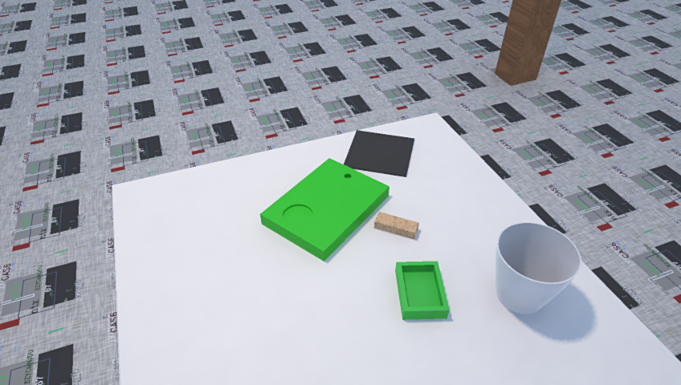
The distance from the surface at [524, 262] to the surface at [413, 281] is 141 millimetres.
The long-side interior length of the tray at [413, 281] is 62 millimetres.
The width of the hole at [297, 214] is 43 millimetres.
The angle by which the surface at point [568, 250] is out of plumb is 8 deg.
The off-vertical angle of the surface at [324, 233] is 90 deg.
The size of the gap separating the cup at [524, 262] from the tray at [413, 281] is 62 millimetres.
